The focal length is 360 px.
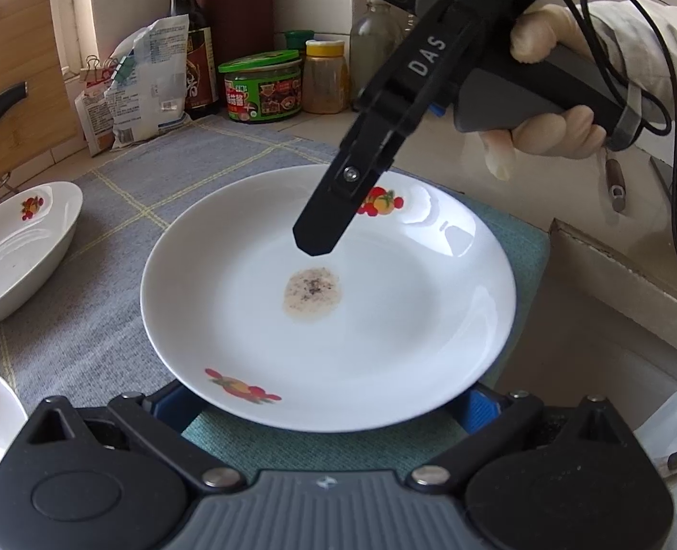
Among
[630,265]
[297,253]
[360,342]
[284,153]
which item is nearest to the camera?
[360,342]

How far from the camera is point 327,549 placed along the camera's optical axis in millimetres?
42

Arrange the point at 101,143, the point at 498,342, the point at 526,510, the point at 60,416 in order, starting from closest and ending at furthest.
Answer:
the point at 526,510 < the point at 60,416 < the point at 498,342 < the point at 101,143

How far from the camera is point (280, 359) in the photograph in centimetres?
15.0

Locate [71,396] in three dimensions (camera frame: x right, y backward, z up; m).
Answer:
(-0.136, -0.137, -0.061)

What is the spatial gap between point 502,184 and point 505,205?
0.038 m

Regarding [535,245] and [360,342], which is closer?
[360,342]

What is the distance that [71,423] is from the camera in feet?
0.218

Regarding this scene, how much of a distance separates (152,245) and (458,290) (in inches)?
7.79

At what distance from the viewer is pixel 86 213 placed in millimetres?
260

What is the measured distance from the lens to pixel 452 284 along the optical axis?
0.176 meters

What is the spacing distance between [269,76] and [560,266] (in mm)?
363

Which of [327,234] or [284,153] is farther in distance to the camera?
[284,153]

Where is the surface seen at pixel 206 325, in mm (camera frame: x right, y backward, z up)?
(-60, -154, -23)

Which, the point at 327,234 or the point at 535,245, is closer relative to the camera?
the point at 327,234

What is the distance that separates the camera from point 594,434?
0.234 feet

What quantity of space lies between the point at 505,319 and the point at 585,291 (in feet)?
0.709

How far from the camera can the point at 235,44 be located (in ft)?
1.359

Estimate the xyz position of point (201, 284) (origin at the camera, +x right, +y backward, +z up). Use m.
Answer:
(-0.068, -0.169, -0.005)

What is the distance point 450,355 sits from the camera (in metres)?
0.142

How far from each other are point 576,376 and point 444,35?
0.355 m

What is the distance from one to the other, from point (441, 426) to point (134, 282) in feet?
0.627

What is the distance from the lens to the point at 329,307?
0.569 feet
